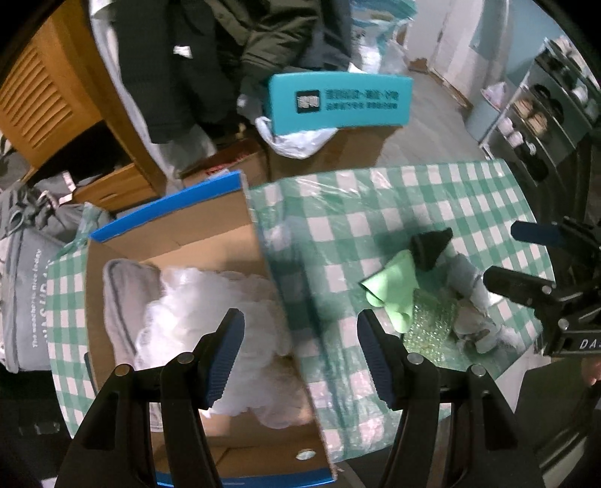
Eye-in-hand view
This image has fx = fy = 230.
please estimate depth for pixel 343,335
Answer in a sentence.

The estimated depth of pixel 343,335 from the camera is 262 mm.

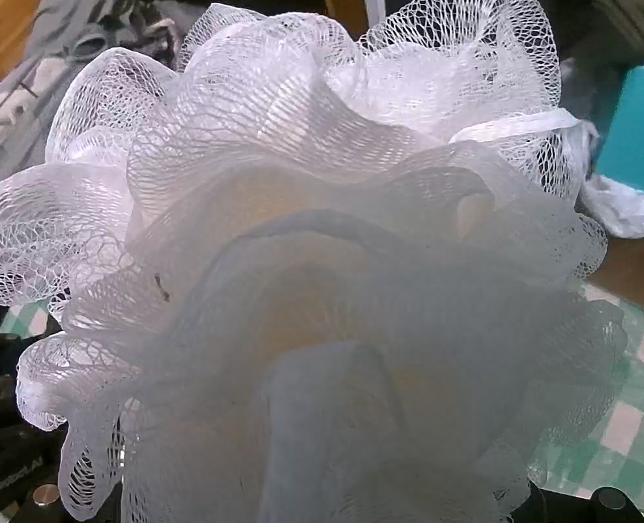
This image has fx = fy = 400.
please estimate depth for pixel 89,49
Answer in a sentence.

The estimated depth of pixel 89,49 from the camera is 437 mm.

